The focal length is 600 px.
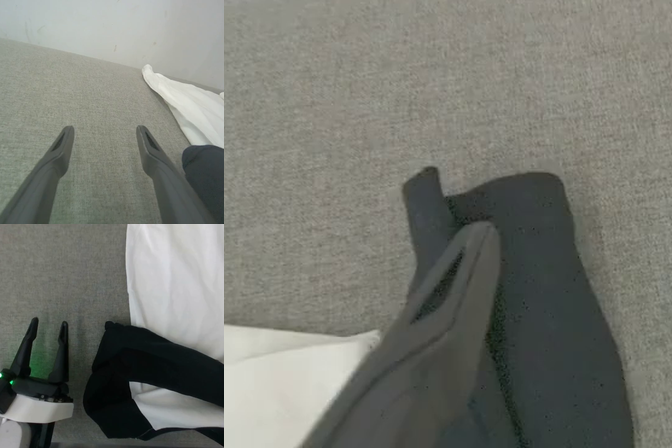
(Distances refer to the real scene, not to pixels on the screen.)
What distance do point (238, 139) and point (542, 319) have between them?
0.458 ft

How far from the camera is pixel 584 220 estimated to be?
20.2 centimetres

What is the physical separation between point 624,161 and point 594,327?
0.060 meters

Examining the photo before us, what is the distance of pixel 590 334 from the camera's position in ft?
0.609

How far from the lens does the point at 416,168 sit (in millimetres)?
227

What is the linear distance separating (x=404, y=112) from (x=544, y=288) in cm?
9.0

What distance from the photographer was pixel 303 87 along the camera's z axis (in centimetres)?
25.3

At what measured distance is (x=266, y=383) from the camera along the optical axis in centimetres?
20.6

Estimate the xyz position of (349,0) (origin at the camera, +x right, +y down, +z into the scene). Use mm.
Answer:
(-41, -94, 263)

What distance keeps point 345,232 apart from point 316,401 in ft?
0.187

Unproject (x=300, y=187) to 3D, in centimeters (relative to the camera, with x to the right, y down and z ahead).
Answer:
(-5.1, -1.4, 23.8)

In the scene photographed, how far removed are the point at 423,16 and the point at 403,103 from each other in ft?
0.133

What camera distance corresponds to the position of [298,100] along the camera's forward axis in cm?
25.2

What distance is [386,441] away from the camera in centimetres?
7.4

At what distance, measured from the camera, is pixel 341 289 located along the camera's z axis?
220mm

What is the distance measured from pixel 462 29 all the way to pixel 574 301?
0.120m

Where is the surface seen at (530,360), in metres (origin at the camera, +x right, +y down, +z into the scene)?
(0.025, 0.041, 0.185)

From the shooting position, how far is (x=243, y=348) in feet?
0.722

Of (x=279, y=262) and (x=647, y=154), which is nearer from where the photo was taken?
(x=647, y=154)
